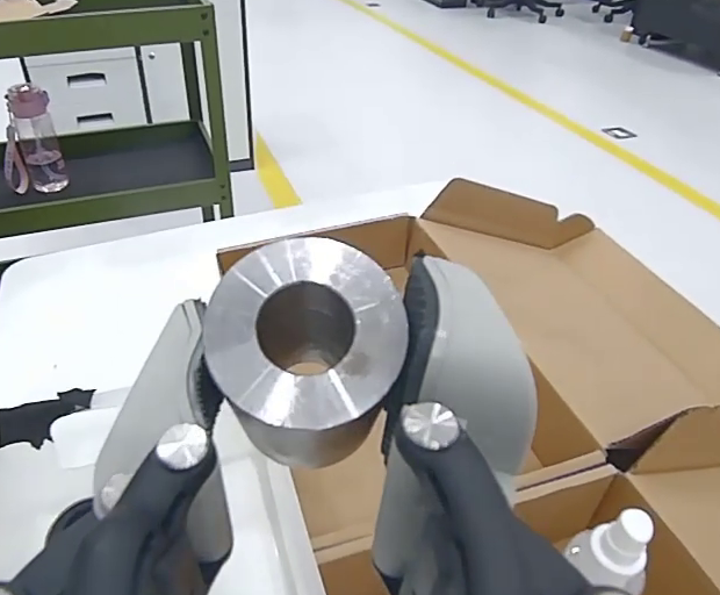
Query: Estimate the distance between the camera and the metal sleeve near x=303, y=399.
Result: The camera is separated from the metal sleeve near x=303, y=399 by 0.10 m.
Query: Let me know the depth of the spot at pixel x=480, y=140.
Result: The spot at pixel x=480, y=140 sits 2.40 m from the camera.
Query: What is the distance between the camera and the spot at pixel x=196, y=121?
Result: The camera depth at the spot at pixel x=196, y=121 is 1.31 m.
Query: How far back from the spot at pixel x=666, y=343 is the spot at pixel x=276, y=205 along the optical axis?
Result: How much farther the spot at pixel x=276, y=205 is than the spot at pixel x=666, y=343 from the camera: 1.31 m.
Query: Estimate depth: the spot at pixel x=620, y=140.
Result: Seen from the camera, the spot at pixel x=620, y=140 lies at a depth of 2.48 m.
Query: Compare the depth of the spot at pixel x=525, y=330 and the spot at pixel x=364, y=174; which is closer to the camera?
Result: Between the spot at pixel x=525, y=330 and the spot at pixel x=364, y=174, the one more in the foreground is the spot at pixel x=525, y=330.
